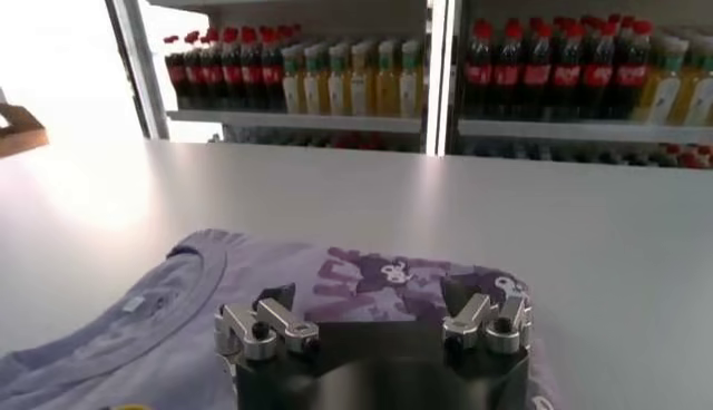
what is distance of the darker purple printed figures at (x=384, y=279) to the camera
The darker purple printed figures at (x=384, y=279) sits about 28.8cm away.
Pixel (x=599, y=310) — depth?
It's 26.2cm away.
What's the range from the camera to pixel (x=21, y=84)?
221.1cm, roughly.
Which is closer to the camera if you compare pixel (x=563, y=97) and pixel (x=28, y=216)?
Pixel (x=28, y=216), I think.
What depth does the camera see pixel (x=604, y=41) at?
It's 84.6cm away.
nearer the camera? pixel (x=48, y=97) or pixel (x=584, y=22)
It looks like pixel (x=584, y=22) is nearer.
